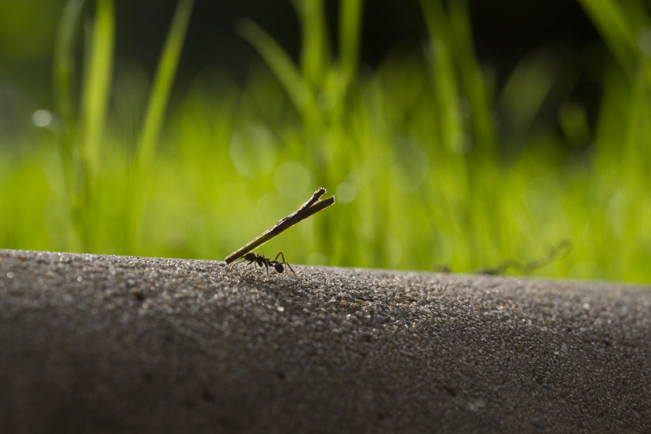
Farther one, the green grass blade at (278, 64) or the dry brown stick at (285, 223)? green grass blade
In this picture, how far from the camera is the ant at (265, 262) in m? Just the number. 0.108
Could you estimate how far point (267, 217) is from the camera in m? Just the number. 0.191
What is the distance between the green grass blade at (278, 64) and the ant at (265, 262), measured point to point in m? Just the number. 0.087
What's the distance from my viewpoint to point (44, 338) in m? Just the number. 0.077
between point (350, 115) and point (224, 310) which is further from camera point (350, 115)
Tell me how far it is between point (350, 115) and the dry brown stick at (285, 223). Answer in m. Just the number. 0.071
